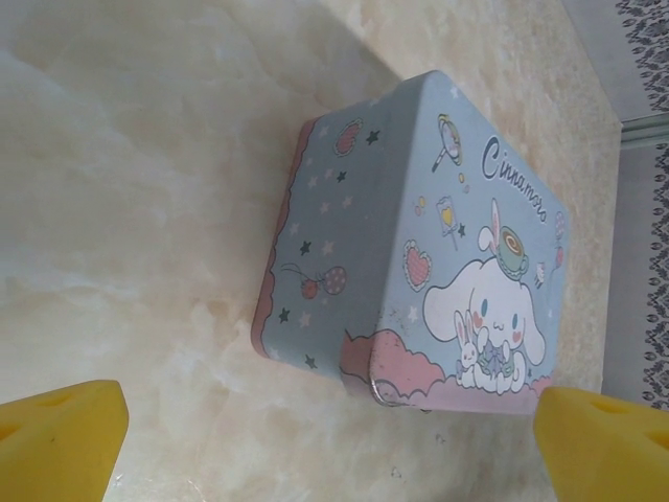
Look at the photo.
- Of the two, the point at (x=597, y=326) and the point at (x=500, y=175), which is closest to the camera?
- The point at (x=500, y=175)
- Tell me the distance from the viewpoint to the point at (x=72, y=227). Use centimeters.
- 14.0cm
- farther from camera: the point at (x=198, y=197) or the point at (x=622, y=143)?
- The point at (x=622, y=143)
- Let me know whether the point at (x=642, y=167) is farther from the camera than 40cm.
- Yes
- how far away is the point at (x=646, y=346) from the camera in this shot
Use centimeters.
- 63.4cm
